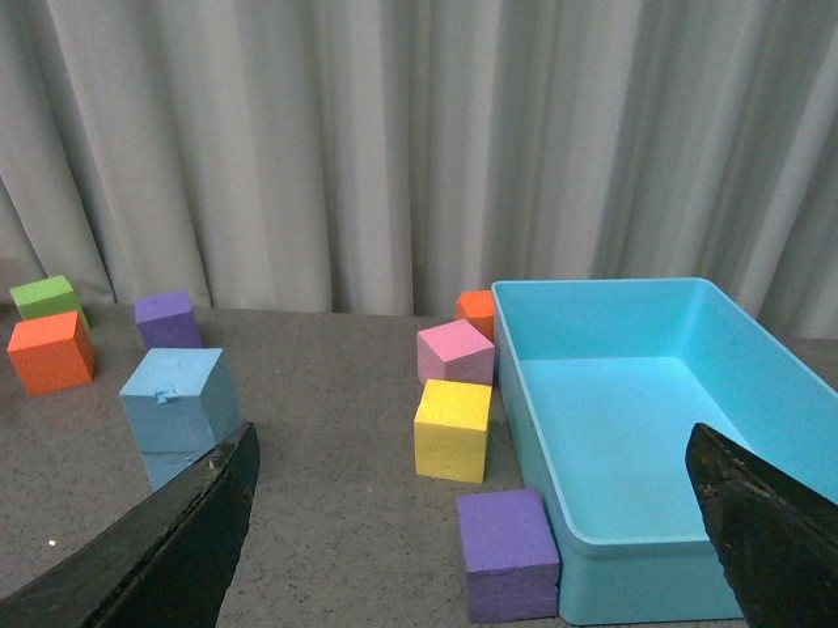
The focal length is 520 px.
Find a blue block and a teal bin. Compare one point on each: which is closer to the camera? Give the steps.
Blue block: at (178, 395), depth ≈ 37.7 cm
Teal bin: at (612, 366), depth ≈ 59.2 cm
Compare the depths: 37.7 < 59.2
Answer: blue block
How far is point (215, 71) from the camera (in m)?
0.566
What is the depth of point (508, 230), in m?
0.681
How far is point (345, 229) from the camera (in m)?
0.671
